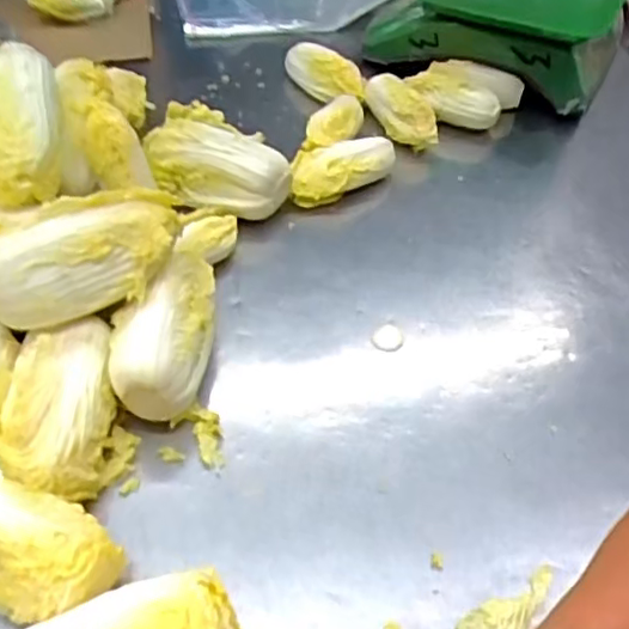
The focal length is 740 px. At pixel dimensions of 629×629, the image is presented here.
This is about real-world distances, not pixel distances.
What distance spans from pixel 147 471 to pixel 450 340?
0.28 meters

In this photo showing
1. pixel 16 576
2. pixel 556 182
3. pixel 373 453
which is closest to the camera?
pixel 16 576

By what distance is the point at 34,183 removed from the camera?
0.63 metres

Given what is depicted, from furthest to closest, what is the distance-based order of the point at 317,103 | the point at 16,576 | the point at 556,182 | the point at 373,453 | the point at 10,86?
the point at 317,103 → the point at 556,182 → the point at 10,86 → the point at 373,453 → the point at 16,576

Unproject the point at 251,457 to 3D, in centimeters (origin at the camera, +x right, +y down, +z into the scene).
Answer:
(-4.7, 10.7, 55.0)

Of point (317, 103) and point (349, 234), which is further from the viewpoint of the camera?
point (317, 103)

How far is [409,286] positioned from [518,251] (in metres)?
0.12

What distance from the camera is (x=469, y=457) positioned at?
57.3 centimetres

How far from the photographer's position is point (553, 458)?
1.903 ft

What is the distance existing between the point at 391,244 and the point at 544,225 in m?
0.16

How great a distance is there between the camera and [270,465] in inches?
21.55

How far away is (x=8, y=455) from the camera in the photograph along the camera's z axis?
489mm

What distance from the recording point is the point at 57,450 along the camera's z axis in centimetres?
49.3

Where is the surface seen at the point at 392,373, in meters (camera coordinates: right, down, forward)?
(0.066, 0.050, 0.631)

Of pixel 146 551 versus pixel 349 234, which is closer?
pixel 146 551

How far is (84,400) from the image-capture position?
0.52 meters

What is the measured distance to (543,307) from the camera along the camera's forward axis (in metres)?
0.69

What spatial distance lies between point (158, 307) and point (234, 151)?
227mm

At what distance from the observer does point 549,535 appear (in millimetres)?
536

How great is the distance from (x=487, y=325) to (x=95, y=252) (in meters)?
0.34

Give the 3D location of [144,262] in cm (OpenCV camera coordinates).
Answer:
(-13.0, -4.0, 55.4)

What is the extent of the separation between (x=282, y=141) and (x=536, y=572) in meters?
0.58

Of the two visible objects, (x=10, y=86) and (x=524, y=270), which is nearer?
(x=10, y=86)
